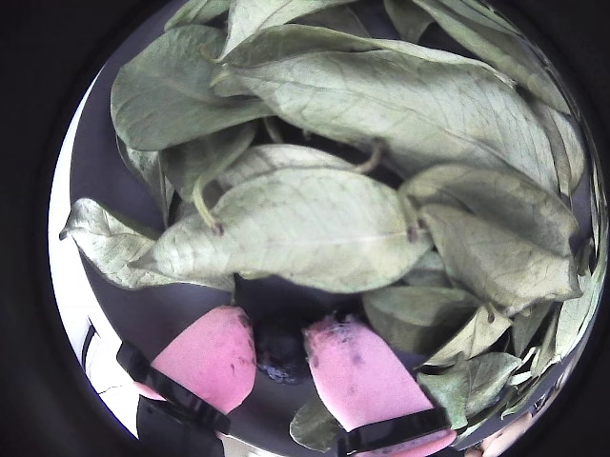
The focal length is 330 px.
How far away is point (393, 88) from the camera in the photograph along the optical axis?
82 mm

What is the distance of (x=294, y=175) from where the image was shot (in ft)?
0.284

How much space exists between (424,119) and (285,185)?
0.125 ft

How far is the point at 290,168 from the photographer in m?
0.087

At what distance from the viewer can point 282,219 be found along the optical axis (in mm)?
87

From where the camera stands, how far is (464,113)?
3.25 inches

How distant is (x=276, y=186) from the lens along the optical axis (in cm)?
8.7

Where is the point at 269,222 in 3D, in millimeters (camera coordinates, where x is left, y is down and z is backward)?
(2, -7, -87)

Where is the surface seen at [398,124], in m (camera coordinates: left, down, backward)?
(-0.030, -0.031, -0.083)

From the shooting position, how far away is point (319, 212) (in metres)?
0.086

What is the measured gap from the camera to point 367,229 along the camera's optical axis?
0.087 metres
